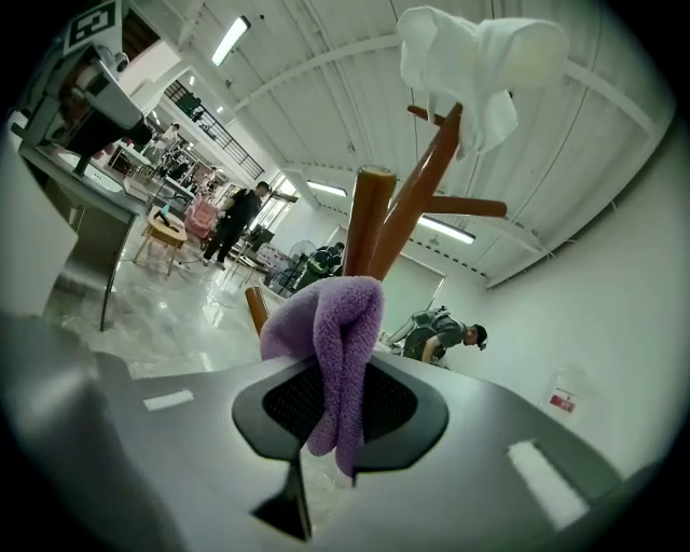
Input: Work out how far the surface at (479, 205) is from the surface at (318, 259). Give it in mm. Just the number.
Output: 2719
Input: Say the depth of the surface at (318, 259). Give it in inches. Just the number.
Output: 109.4
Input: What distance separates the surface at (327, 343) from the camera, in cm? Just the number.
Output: 7.5
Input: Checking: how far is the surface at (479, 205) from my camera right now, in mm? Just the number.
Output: 131
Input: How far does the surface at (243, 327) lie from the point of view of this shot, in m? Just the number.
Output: 1.609
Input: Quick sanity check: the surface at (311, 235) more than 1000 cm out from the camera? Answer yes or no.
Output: No
